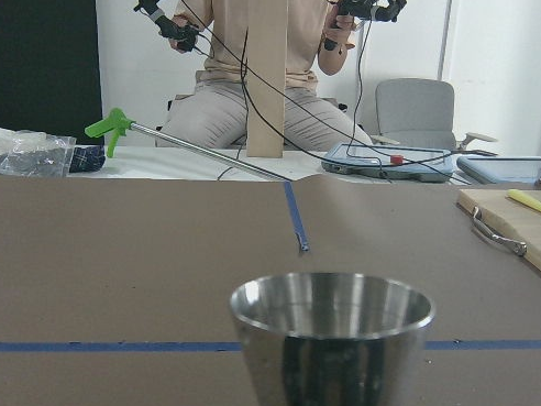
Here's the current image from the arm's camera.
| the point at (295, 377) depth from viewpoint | 175 mm |
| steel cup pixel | (331, 374) |
